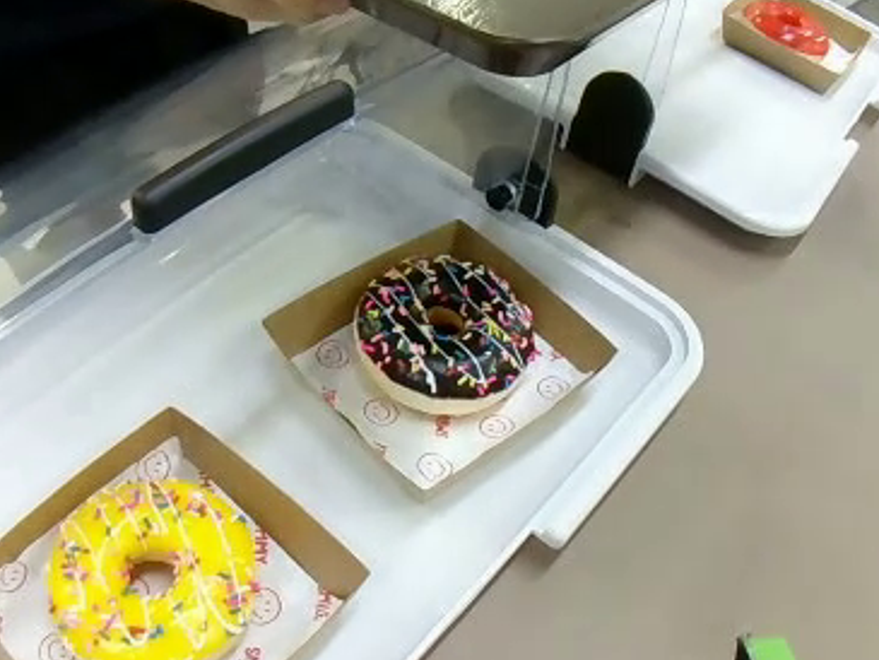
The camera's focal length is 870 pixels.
Query: To reach the yellow donut at <131, 634>, which way would the sprinkled chocolate donut at <441, 326> need to slide across the image, right or left? Format: JSON
Result: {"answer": "left"}
Query: For grasp planning: is the width of the sprinkled chocolate donut at <441, 326> less than 20cm? Format: JSON
Result: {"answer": true}
Query: If the sprinkled chocolate donut at <441, 326> is the reference, is the red-glazed donut at <779, 20> closer to the camera or farther away? Format: JSON
Result: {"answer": "farther"}
Query: Toward the sprinkled chocolate donut at <441, 326>: must the red-glazed donut at <779, 20> shift left or right in the frame? Format: JSON
Result: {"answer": "left"}
Query: Depth relative to the camera, the yellow donut at <131, 634> vs the red-glazed donut at <779, 20>: closer or farther? Format: JSON
Result: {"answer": "closer"}
Query: Up or down in the image: which way must the sprinkled chocolate donut at <441, 326> move to reach the red-glazed donut at <779, 20>? Format: JSON
Result: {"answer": "up"}
Query: Take the yellow donut at <131, 634> as the reference point: in the frame, is the red-glazed donut at <779, 20> up or down from it? Format: JSON
Result: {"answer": "up"}
